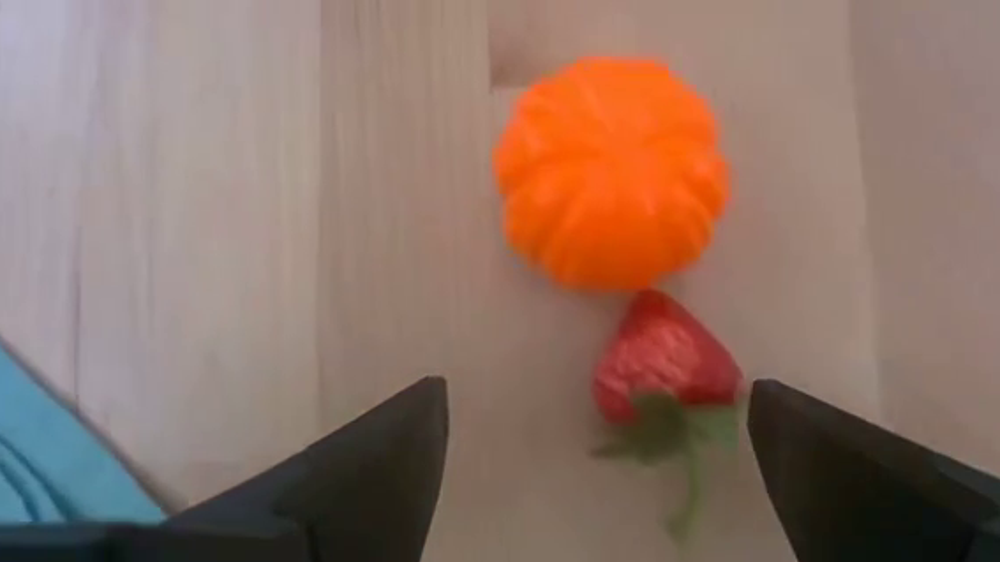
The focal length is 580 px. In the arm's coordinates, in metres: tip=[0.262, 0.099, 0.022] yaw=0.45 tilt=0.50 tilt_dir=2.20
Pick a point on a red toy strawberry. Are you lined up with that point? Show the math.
Red toy strawberry: pixel (667, 386)
Spot straight below the gripper: (610, 406)
Offset right in the picture ≈ 0.012 m
Offset up in the picture ≈ 0.005 m
Picture right, in the arm's axes = (cos(yaw), sin(yaw)) = (cos(0.45), sin(0.45)) = (0.900, 0.435)
Picture up, in the arm's axes = (-sin(yaw), cos(yaw)) = (-0.435, 0.900)
Move = offset right × picture right + offset up × picture up = 0.012 × (0.900, 0.435) + 0.005 × (-0.435, 0.900) = (0.009, 0.010) m
New position = tip + move = (0.262, 0.099) + (0.009, 0.010) = (0.271, 0.109) m
Length of the move = √(0.009² + 0.010²) = 0.013 m
Lined up (within 0.02 m)? 0.013 < 0.02, so yes
